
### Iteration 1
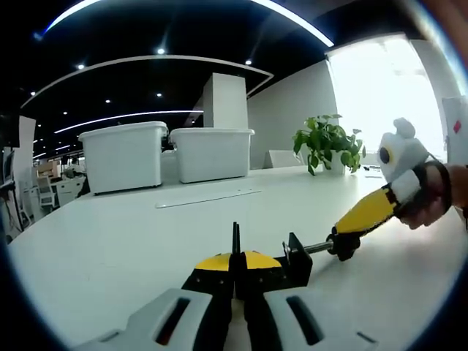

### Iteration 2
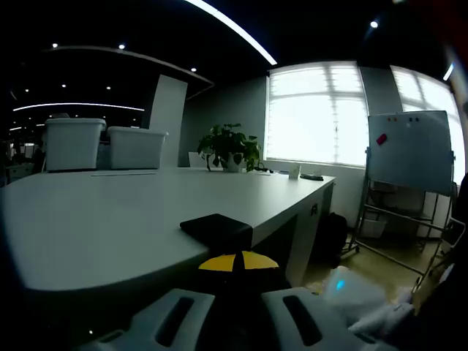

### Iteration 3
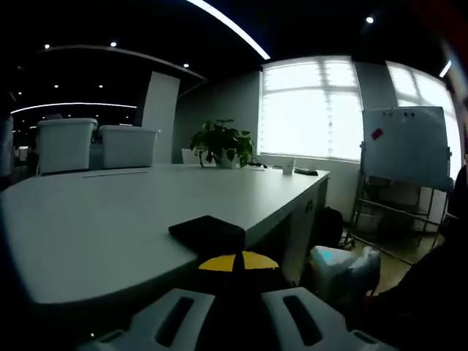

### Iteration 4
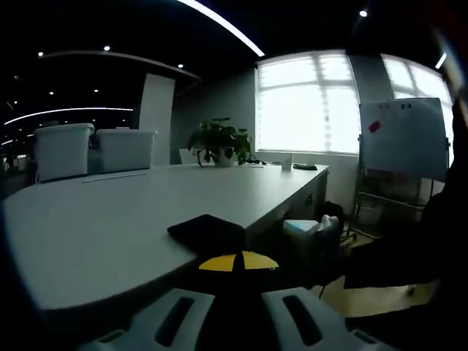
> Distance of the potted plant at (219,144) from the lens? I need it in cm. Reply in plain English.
From the look of it, the potted plant at (219,144) is 94.4 cm from the camera.
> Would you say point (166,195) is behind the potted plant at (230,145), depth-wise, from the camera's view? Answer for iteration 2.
no
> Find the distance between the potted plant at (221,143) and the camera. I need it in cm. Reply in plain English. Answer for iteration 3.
The potted plant at (221,143) appears at a camera distance of 94.5 cm.
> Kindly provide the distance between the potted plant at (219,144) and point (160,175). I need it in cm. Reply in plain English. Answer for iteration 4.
Point (160,175) lies at a distance from the potted plant at (219,144) of about 48.2 cm.
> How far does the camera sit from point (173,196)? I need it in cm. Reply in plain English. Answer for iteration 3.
The camera sees point (173,196) at a depth of 26.4 cm.
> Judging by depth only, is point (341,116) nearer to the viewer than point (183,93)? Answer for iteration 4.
yes
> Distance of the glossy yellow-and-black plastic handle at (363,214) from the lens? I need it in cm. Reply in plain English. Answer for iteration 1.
Along the camera's viewing axis, the glossy yellow-and-black plastic handle at (363,214) is 8.9 cm out.
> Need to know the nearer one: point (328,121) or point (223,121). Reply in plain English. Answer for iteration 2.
In the comparison between point (328,121) and point (223,121), the closer to the camera is point (328,121).
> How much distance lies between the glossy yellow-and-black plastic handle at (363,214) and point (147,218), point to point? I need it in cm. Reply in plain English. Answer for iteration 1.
The estimated distance from point (147,218) to the glossy yellow-and-black plastic handle at (363,214) is 33.0 cm.
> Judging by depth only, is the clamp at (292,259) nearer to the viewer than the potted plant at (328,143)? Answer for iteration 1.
yes
